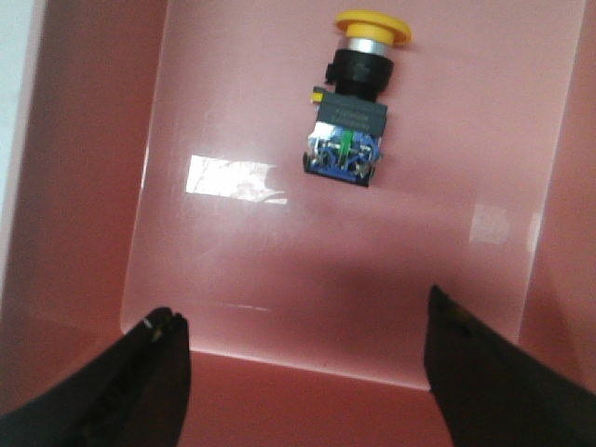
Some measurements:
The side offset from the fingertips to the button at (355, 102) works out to 2.4 cm to the right.
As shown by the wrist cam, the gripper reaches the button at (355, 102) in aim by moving up.
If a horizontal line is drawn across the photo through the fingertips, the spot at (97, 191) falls above it.
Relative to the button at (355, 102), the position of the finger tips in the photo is lower.
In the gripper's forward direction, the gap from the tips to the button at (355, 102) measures 12.5 cm.
